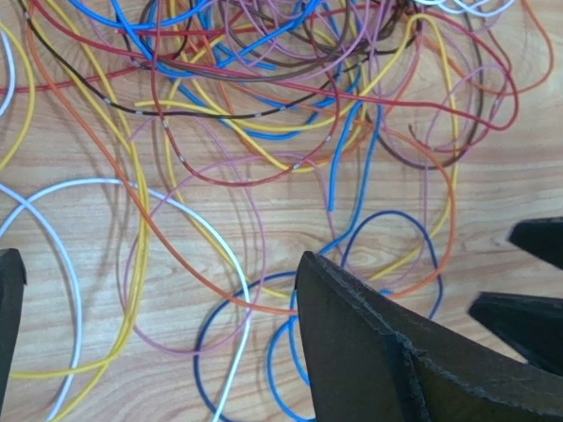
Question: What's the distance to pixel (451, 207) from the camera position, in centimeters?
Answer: Approx. 36.6 cm.

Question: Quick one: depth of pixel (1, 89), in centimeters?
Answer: Approx. 22.4 cm.

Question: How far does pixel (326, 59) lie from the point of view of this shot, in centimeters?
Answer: Approx. 31.0 cm.

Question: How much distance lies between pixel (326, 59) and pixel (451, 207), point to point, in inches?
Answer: Approx. 4.6 in.

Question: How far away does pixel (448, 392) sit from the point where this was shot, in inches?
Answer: Approx. 3.0 in.

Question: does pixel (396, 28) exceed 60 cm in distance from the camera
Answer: No.

